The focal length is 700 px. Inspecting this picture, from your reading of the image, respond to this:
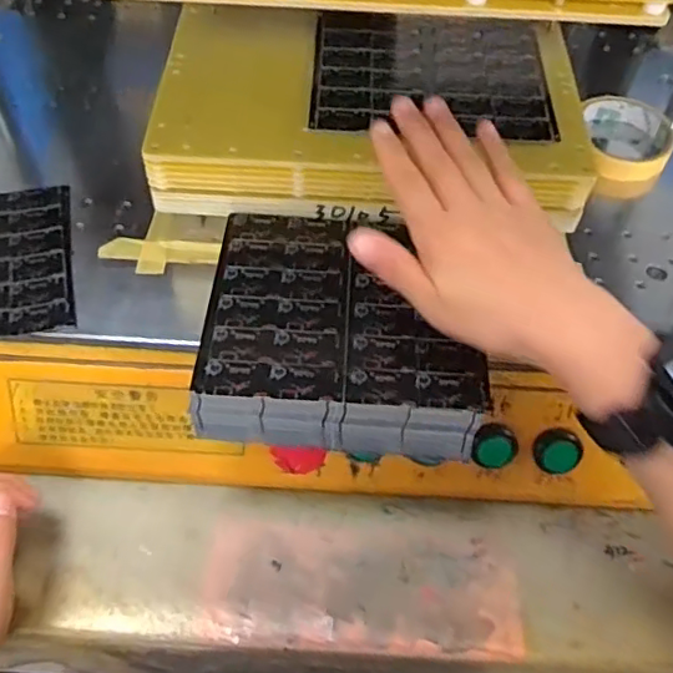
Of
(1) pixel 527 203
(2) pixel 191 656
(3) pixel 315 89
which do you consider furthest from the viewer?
(3) pixel 315 89

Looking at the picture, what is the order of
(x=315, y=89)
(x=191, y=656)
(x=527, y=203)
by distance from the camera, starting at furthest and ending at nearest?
(x=315, y=89) > (x=191, y=656) > (x=527, y=203)

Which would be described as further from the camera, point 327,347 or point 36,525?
point 36,525

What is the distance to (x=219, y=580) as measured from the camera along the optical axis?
18.15 inches

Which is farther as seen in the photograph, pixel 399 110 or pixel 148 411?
pixel 148 411

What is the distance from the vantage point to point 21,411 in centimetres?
46.5

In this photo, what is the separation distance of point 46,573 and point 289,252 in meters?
0.264

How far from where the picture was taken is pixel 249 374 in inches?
15.83

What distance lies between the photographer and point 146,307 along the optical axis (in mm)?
487

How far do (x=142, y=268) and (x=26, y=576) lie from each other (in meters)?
0.219

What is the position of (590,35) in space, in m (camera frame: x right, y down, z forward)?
(0.290, -0.344, 0.803)

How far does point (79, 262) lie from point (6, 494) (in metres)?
0.167

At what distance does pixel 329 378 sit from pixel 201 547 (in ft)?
0.527

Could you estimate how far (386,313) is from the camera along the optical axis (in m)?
0.430

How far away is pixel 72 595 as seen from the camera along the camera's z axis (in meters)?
0.448

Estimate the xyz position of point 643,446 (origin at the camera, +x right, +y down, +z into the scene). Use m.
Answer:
(0.144, 0.052, 0.329)

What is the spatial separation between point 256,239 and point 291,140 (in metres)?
0.069

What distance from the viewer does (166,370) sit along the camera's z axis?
1.520ft

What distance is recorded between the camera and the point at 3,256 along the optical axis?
498mm

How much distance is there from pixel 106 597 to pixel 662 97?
0.675m

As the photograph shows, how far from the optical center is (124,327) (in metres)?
0.474

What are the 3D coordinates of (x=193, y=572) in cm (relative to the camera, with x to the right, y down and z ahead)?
(-9.4, 15.5, 46.2)

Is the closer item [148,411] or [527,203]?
[527,203]
